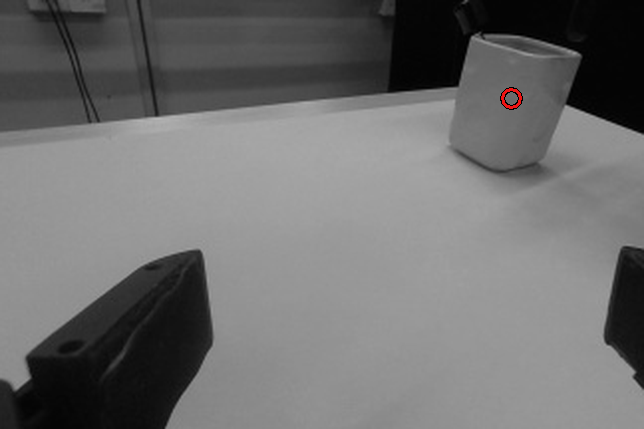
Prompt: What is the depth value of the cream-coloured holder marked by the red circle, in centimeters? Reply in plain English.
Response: It's roughly 37.1 centimeters from the lens.

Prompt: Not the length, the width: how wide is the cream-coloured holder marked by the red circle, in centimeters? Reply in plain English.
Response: Somewhere near 9.7 centimeters.

